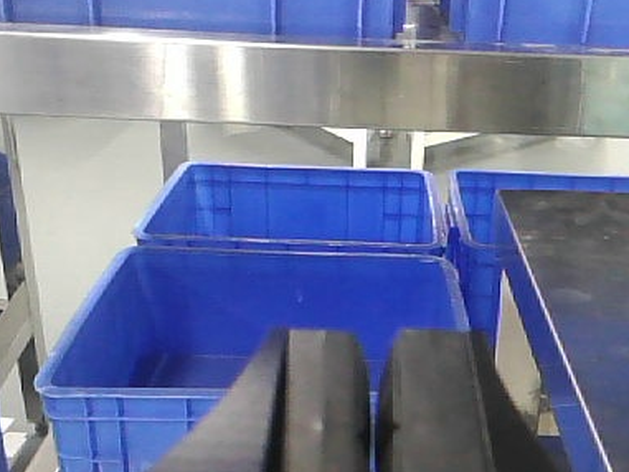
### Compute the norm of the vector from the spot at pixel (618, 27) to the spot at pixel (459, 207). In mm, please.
It comes to 597 mm.

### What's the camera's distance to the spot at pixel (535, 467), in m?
Roughly 0.087 m from the viewpoint.

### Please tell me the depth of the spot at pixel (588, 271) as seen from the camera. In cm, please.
Its depth is about 48.5 cm.

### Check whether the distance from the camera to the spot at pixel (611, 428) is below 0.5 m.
yes

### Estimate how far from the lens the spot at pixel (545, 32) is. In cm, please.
Roughly 61.2 cm.

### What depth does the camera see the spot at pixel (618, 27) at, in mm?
Roughly 609 mm.

